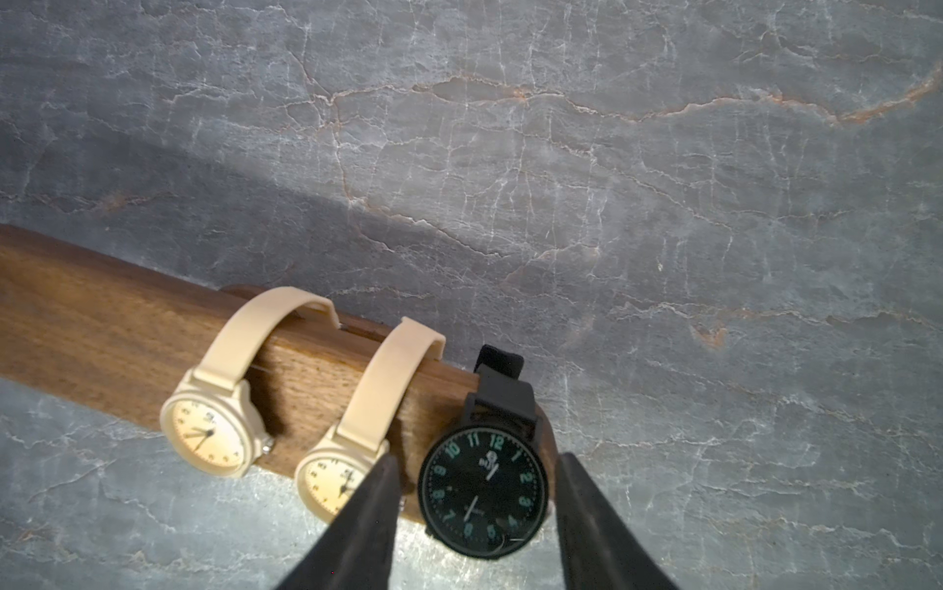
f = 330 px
> Of the black watch located at x=483, y=474 or the chunky watch located at x=335, y=465, which one would someone be wrong to call the one on the left in this photo?
The black watch
> Between the black watch located at x=483, y=474 and the chunky watch located at x=335, y=465, which would min() with key set to pixel x return, the chunky watch located at x=335, y=465 or the black watch located at x=483, y=474?
The chunky watch
